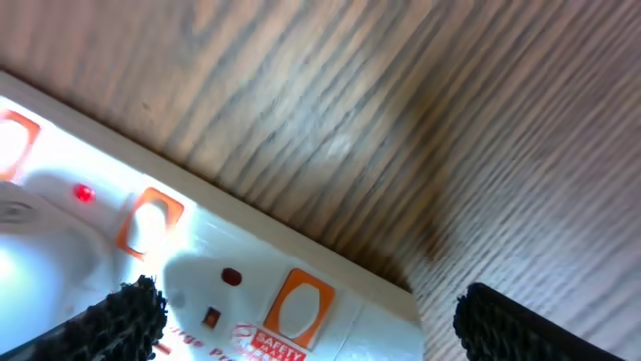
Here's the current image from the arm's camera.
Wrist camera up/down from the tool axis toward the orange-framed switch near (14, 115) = Up
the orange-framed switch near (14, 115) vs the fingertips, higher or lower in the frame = Higher
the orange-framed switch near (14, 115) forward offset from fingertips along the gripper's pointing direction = 3.2 cm
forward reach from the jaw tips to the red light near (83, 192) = 2.0 cm
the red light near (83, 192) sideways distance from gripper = 7.5 cm left
